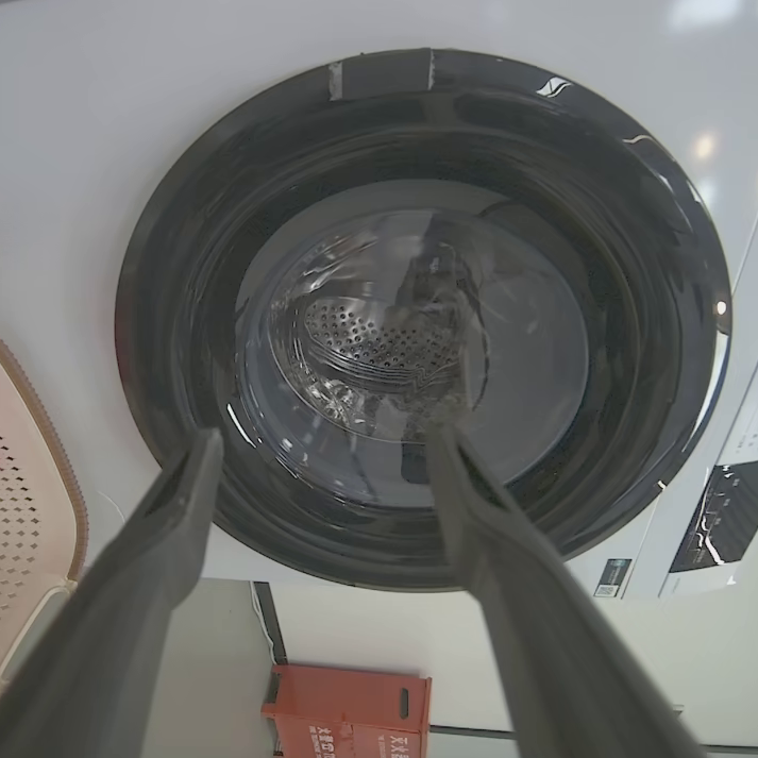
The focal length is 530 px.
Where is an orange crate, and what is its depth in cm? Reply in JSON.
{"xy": [343, 716], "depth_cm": 137.5}
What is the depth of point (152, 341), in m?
0.453
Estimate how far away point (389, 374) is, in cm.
50.8
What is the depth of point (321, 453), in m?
0.539
